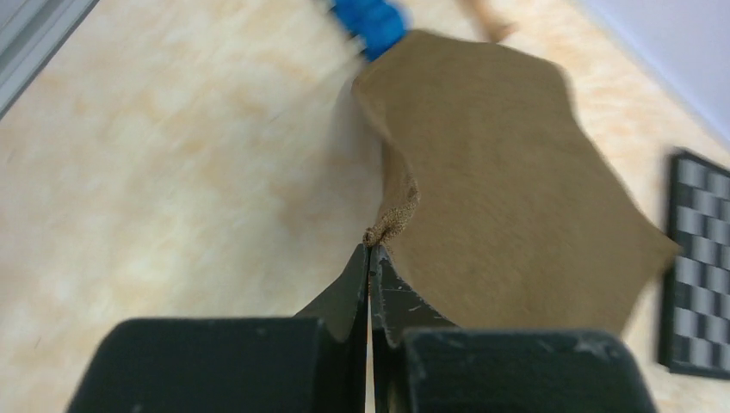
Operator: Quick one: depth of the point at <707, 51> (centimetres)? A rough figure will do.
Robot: 52 centimetres.
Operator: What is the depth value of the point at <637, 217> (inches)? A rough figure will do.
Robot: 19 inches.
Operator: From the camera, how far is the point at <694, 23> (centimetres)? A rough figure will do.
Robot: 49 centimetres.
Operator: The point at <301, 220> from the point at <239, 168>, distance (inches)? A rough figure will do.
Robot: 3 inches.
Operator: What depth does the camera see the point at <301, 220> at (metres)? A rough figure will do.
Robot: 0.34 metres.
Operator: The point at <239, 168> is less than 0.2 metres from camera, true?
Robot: No.
